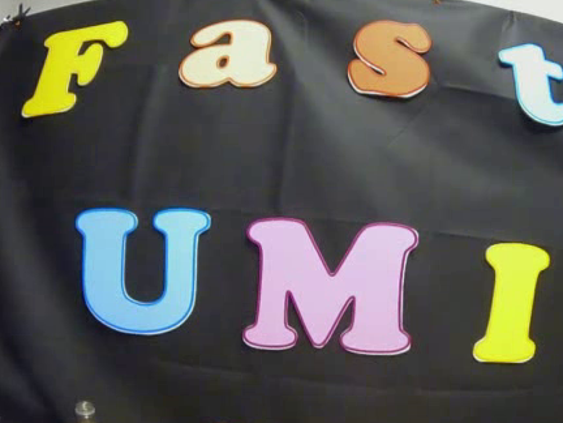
the point at [360, 347] depth estimate (centimeters) = 83.1
range to the point at [69, 25] (centimeters) = 100.8
the point at [481, 234] depth (centimeters) = 84.6
the point at [101, 236] observed depth (centimeters) = 91.5
more distant: the point at [335, 340] or the point at [39, 35] = point at [39, 35]
distance camera to the point at [154, 383] (centimeters) = 85.9
